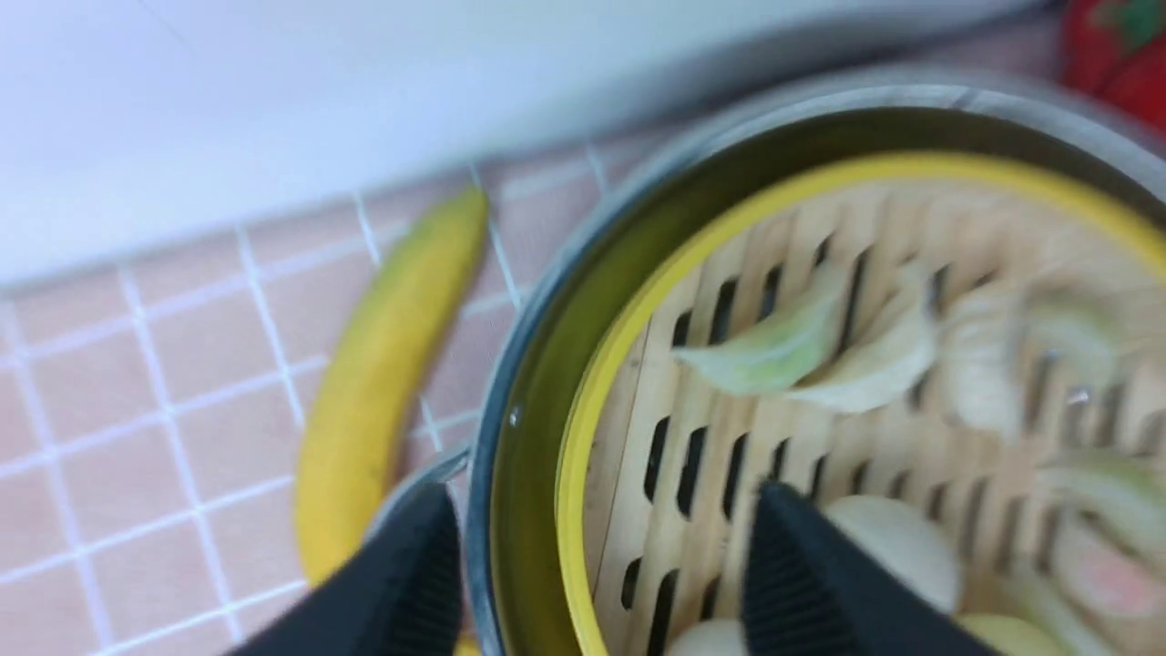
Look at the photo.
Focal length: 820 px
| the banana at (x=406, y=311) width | 31 mm |
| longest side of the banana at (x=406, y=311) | 138 mm |
